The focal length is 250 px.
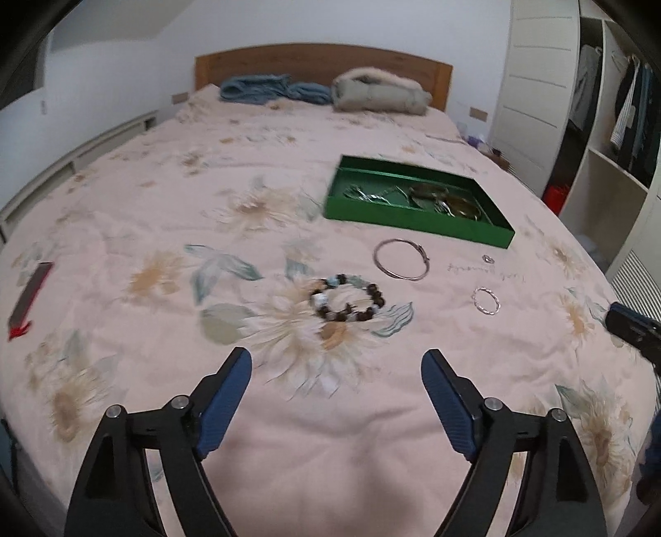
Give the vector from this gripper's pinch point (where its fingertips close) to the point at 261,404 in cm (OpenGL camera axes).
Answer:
(-5.4, -5.4, -3.3)

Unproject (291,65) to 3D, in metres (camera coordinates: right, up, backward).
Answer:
(-0.298, 1.445, -1.223)

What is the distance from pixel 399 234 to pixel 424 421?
0.786ft

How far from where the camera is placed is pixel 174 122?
98.1 cm

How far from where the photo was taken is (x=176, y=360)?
0.572ft

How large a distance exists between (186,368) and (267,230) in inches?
7.77

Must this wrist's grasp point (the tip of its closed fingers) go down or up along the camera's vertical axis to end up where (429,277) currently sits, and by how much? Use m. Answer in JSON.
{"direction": "up", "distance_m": 0.039}

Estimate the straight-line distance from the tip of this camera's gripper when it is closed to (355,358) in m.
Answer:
0.074

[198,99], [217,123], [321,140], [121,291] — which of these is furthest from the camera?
[198,99]

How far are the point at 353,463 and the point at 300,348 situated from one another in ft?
0.325

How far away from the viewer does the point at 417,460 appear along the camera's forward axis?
144 mm

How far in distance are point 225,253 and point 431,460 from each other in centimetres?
28.6

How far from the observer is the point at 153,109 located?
131.7 cm

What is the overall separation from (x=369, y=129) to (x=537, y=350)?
92.5cm

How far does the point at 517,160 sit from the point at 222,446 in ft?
6.595

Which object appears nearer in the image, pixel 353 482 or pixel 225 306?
pixel 353 482

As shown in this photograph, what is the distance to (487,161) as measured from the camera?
2.622 feet

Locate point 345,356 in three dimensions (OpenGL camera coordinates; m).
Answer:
(0.008, -0.060, -0.199)

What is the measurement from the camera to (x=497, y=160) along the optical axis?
1.356 metres

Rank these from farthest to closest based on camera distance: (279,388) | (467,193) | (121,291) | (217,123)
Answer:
(217,123)
(467,193)
(121,291)
(279,388)

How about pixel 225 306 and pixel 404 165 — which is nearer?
pixel 225 306

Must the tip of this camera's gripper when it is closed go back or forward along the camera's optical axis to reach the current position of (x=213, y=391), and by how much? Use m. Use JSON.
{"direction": "back", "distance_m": 0.057}

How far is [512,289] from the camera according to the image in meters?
0.275

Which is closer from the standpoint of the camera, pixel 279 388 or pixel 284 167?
pixel 279 388

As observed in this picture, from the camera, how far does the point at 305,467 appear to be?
13.8cm

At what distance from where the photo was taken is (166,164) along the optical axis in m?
0.515

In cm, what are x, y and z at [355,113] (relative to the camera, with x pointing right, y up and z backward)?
(9.9, 85.2, -109.1)
